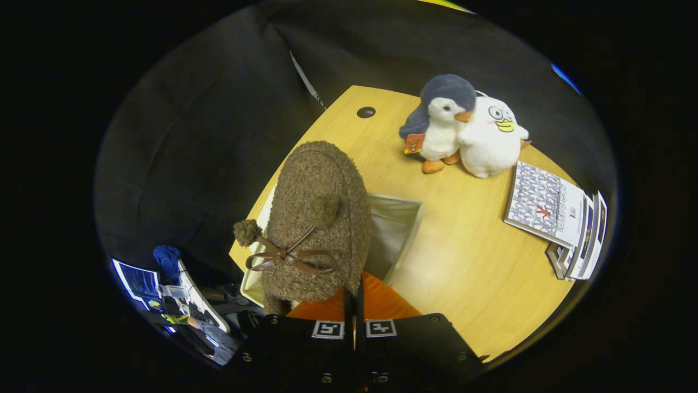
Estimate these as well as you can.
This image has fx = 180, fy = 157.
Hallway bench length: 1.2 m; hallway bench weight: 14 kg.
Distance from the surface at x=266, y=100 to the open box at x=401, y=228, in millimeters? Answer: 761
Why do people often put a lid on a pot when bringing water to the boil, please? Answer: A lid traps heat and steam, so the water boils sooner and less energy is used.
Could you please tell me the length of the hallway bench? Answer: 1.2 m
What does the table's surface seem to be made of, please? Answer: It seems to be made of light-coloured wood or a wood-look laminate.
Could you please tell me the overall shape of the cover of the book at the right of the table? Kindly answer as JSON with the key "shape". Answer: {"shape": "rectangular"}
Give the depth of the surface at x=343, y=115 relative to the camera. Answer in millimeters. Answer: 502
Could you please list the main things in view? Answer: Brown slipper, two plush toys, bin, books, table, gripper
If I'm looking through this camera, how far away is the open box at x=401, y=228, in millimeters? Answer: 343
